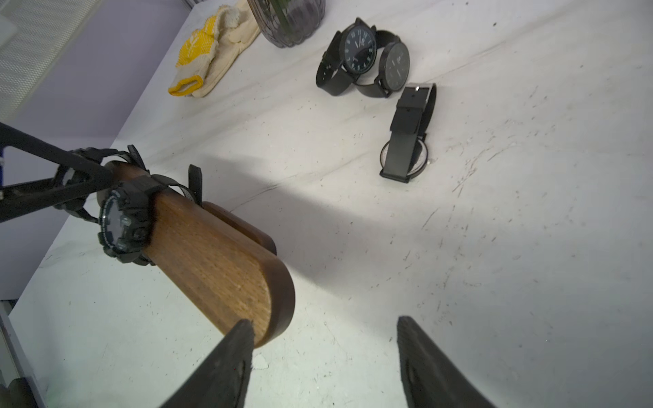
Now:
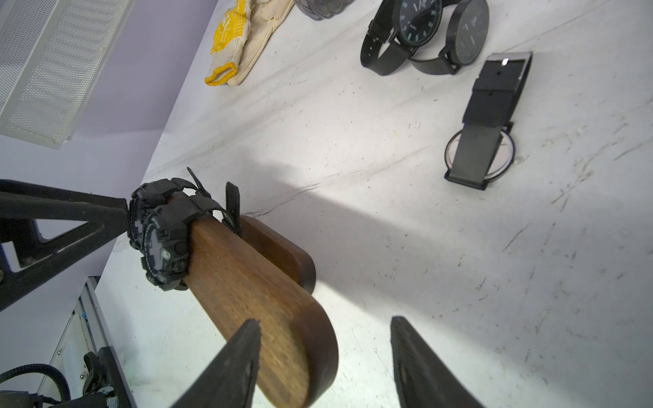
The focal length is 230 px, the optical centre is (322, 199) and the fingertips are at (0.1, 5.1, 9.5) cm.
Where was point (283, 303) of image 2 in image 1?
[251, 256]
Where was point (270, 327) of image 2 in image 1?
[237, 277]
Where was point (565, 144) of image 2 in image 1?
[460, 150]
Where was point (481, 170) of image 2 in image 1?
[404, 167]
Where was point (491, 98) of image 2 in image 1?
[409, 113]
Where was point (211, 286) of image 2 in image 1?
[177, 253]
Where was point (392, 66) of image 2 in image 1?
[341, 88]
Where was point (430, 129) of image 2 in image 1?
[370, 138]
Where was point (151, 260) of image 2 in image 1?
[109, 236]
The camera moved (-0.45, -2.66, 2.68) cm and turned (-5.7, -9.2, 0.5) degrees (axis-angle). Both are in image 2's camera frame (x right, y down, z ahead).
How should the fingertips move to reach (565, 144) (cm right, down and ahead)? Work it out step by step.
In image 1: (460, 150)
Lens distortion: small
Corrected for the turn = (460, 150) rotated by (5.7, 9.2, -0.5) degrees = (521, 116)
Disparity in x = 521 - 565 = -44 px
Pixels from centre = 521 - 322 = 199 px
Depth = (focal length * move right - pixels from centre * move ahead) / disparity = (230 * (-0.45) - 199 * 2.68) / (-44) = (-103.5 - 533.32) / (-44) = -636.82 / (-44) = 14.5 cm
Right of the camera ~ 15.5 cm
Down from the camera ~ -3.2 cm
From the fingertips = (right, down, depth) - fingertips = (15.5, -3.2, 14.5) - (0.1, 5.1, 9.5) = (15.4, -8.3, 5.0) cm
Between the fingers? no
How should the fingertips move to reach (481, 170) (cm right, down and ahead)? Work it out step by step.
In image 1: (404, 167)
Lens distortion: small
Corrected for the turn = (404, 167) rotated by (5.7, 9.2, -0.5) degrees = (450, 139)
Disparity in x = 450 - 481 = -31 px
Pixels from centre = 450 - 322 = 128 px
Depth = (focal length * move right - pixels from centre * move ahead) / disparity = (230 * (-0.45) - 128 * 2.68) / (-31) = (-103.5 - 343.04) / (-31) = -446.54 / (-31) = 14.4 cm
Right of the camera = (x - centre x) * depth / focal length = (481 - 322) * 14.4 / 230 = 10.0 cm
Down from the camera = (y - centre y) * depth / focal length = (170 - 199) * 14.4 / 230 = -1.8 cm
From the fingertips = (right, down, depth) - fingertips = (10.0, -1.8, 14.4) - (0.1, 5.1, 9.5) = (9.9, -6.9, 4.9) cm
Between the fingers? no
